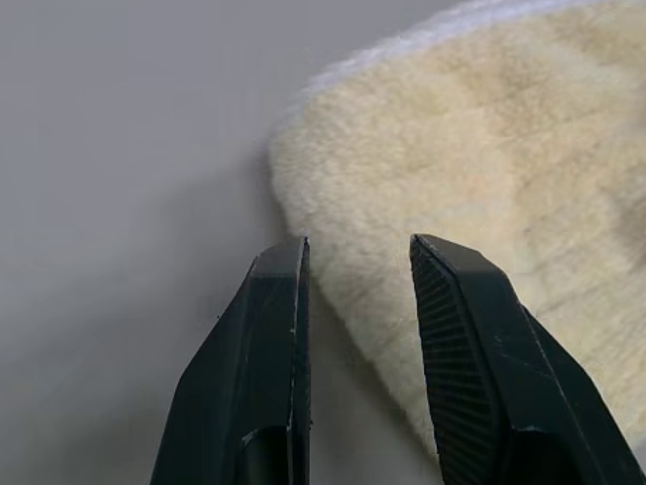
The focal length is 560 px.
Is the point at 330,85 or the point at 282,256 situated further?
the point at 330,85

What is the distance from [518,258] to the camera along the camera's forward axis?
14.3 centimetres

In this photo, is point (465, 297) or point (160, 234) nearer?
point (465, 297)

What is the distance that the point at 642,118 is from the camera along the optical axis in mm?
168

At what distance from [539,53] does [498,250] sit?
0.209 ft

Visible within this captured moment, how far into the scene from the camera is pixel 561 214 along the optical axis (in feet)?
0.496

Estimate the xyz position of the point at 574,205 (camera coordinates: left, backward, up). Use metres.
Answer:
(-0.069, -0.153, 0.010)

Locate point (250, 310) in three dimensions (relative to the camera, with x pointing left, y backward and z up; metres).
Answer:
(0.010, -0.075, -0.009)

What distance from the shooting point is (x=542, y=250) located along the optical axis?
0.475 feet

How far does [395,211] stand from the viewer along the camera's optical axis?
0.444 ft

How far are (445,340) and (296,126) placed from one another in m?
0.080

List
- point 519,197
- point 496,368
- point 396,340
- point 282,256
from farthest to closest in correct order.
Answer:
point 519,197 > point 396,340 > point 282,256 > point 496,368

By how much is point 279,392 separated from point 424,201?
8.7 centimetres

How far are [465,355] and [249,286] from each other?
3.0 cm

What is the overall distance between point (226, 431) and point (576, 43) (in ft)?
0.520

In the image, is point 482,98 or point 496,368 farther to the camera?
point 482,98

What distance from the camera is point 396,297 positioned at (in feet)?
0.397

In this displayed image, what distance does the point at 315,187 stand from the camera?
0.442 ft

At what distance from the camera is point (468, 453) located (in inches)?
2.77

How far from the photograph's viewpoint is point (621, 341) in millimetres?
128

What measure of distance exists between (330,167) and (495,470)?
0.086 meters

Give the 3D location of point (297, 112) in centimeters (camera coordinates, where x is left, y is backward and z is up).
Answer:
(0.7, -14.3, 3.4)

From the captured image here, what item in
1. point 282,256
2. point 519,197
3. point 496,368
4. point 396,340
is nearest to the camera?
point 496,368
